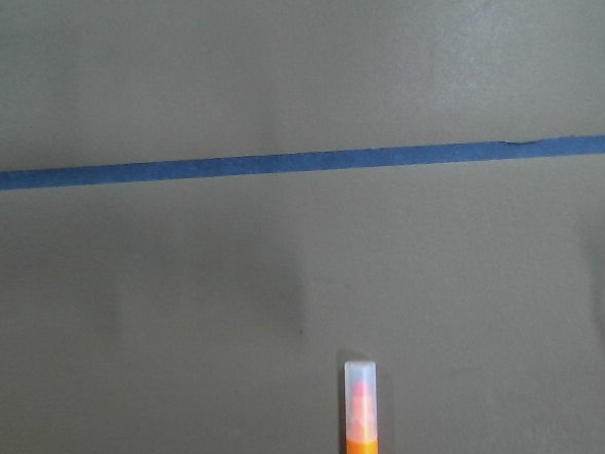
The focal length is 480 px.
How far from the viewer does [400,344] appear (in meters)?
0.25

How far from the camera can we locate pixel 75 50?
0.862 feet

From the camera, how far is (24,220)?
253 mm

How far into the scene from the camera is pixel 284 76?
262mm

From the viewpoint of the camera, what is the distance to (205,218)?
25.4 cm

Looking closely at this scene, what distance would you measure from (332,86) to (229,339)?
5.77 inches

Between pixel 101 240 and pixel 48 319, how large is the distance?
4.9 centimetres

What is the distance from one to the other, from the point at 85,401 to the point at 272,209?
0.14m

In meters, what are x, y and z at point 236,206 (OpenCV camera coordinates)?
(-0.035, -0.011, 0.255)

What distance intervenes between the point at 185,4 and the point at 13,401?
0.23 m

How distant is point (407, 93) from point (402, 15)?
0.147 ft

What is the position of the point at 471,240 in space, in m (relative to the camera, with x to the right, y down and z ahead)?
(0.090, 0.007, 0.254)

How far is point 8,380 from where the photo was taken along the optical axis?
24.5 cm

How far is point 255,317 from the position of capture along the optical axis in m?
0.25

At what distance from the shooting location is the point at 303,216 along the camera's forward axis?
0.835 ft

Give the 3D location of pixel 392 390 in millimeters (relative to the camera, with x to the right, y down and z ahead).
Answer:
(47, 85, 245)

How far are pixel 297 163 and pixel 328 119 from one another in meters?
0.03

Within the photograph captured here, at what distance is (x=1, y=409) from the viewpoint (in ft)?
0.80
